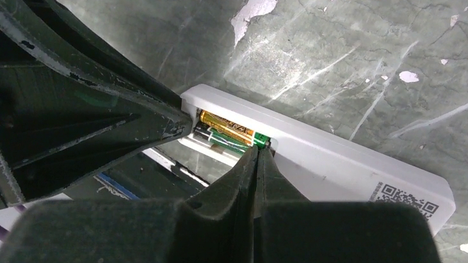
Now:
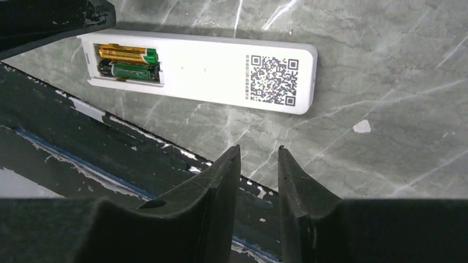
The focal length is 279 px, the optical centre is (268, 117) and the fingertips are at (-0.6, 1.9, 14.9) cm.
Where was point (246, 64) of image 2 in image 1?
[376, 189]
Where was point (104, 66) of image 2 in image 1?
[201, 129]
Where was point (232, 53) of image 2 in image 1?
[361, 173]
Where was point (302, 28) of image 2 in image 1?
[437, 146]
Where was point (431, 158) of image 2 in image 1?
out of view
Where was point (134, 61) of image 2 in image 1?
[235, 135]
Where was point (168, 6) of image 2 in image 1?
[284, 86]
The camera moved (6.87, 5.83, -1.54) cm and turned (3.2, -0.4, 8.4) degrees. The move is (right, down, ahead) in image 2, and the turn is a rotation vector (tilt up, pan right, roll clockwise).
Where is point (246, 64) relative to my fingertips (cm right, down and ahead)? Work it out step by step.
Match in image 1: (376, 189)
Lens distortion: small
With the camera's turn undone = (376, 189) rotated by (-3.2, 0.4, -8.4) degrees = (391, 189)
Shift in x = 391 - 246 = 145 px
Pixels from centre = 391 - 268 = 123 px
Depth = (focal length * move right - pixels from centre * move ahead) / shift = (279 * 6.87 - 123 * (-1.54)) / 145 = (1916.73 - (-189.42)) / 145 = 2106.15 / 145 = 14.5 cm
Right of the camera = (x - centre x) * depth / focal length = (246 - 268) * 14.5 / 279 = -1.1 cm
Down from the camera = (y - centre y) * depth / focal length = (64 - 117) * 14.5 / 279 = -2.8 cm
Offset = (right, down, depth) - fingertips = (-1.1, -2.8, 14.5) - (-0.6, 1.9, 14.9) = (-0.5, -4.7, -0.4) cm
Would closing now pinch that exact spot? no
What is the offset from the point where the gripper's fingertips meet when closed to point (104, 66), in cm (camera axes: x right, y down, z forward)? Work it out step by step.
Match in image 1: (201, 129)
Lens distortion: small
With the camera's turn undone = (201, 129) rotated by (-3.2, 0.4, -8.4) degrees = (206, 154)
Shift in x = 206 - 104 = 102 px
Pixels from centre = 206 - 268 = -62 px
Depth = (focal length * move right - pixels from centre * move ahead) / shift = (279 * 6.87 - (-62) * (-1.54)) / 102 = (1916.73 - 95.48) / 102 = 1821.25 / 102 = 17.9 cm
Right of the camera = (x - centre x) * depth / focal length = (104 - 268) * 17.9 / 279 = -10.5 cm
Down from the camera = (y - centre y) * depth / focal length = (66 - 117) * 17.9 / 279 = -3.3 cm
Offset = (right, down, depth) - fingertips = (-10.5, -3.3, 17.9) - (-0.6, 1.9, 14.9) = (-9.9, -5.2, 3.0) cm
Would closing now pinch that exact spot? no
